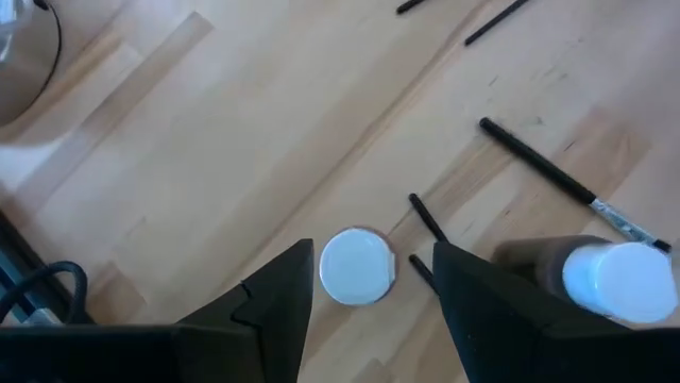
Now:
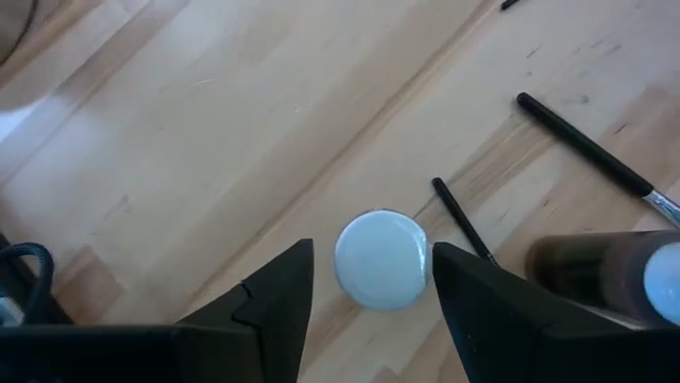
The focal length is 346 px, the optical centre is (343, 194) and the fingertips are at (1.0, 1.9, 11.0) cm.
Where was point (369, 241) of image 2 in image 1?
[346, 256]
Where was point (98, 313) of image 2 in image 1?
[122, 321]
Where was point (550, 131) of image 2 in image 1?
[509, 150]
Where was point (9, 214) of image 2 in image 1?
[42, 236]
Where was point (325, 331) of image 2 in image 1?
[321, 330]
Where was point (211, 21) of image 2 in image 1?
[215, 61]
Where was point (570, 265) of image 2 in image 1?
[522, 266]
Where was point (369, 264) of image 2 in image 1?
[347, 271]
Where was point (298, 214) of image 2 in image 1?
[294, 228]
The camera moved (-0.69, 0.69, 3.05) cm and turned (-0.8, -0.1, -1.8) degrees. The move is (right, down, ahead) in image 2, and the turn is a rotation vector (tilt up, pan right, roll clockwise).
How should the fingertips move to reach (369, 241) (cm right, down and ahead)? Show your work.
Match in image 1: (346, 256)
Lens distortion: small
Without the rotation = (346, 256) rotated by (0.8, 0.1, 1.8) degrees = (345, 251)
Disparity in x = 345 - 369 = -24 px
Pixels from centre = 345 - 343 = 2 px
Depth = (focal length * move right - pixels from centre * move ahead) / disparity = (346 * (-0.69) - 2 * 3.05) / (-24) = (-238.74 - 6.1) / (-24) = -244.84 / (-24) = 10.2 cm
Right of the camera = (x - centre x) * depth / focal length = (369 - 343) * 10.2 / 346 = 0.8 cm
Down from the camera = (y - centre y) * depth / focal length = (241 - 194) * 10.2 / 346 = 1.4 cm
Offset = (right, down, depth) - fingertips = (0.8, 1.4, 10.2) - (1.0, 1.9, 11.0) = (-0.2, -0.5, -0.8) cm
Between the fingers? yes
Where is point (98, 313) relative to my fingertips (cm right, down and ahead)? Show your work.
Match in image 1: (122, 321)
Lens distortion: small
Without the rotation = (122, 321) rotated by (0.8, 0.1, 1.8) degrees = (120, 308)
Disparity in x = 120 - 98 = 22 px
Pixels from centre = 120 - 343 = -223 px
Depth = (focal length * move right - pixels from centre * move ahead) / disparity = (346 * (-0.69) - (-223) * 3.05) / 22 = (-238.74 - (-680.15)) / 22 = 441.41 / 22 = 20.1 cm
Right of the camera ≈ -14.5 cm
Down from the camera ≈ 7.0 cm
Offset = (right, down, depth) - fingertips = (-14.5, 7.0, 20.1) - (1.0, 1.9, 11.0) = (-15.5, 5.1, 9.1) cm
Between the fingers? no
